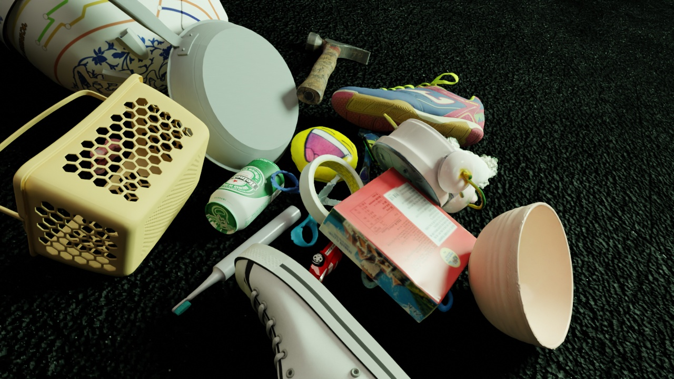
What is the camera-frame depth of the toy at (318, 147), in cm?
65.8
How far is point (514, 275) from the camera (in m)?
0.481
